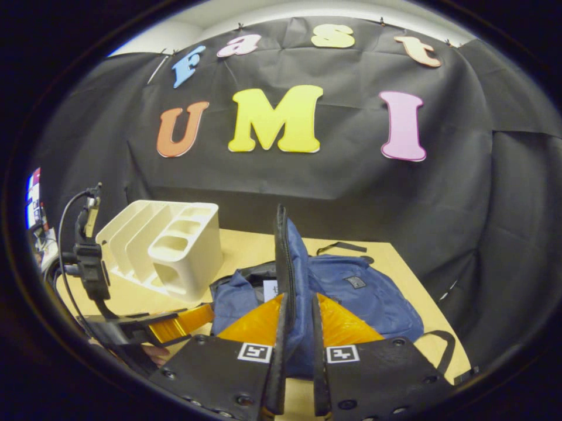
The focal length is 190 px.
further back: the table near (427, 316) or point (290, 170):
point (290, 170)
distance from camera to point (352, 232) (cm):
70.0
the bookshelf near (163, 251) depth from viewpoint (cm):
35.5
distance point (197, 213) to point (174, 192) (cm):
45.0
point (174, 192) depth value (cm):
83.5
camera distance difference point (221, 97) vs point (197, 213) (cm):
18.3
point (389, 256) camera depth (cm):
58.9
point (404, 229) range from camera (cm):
62.9
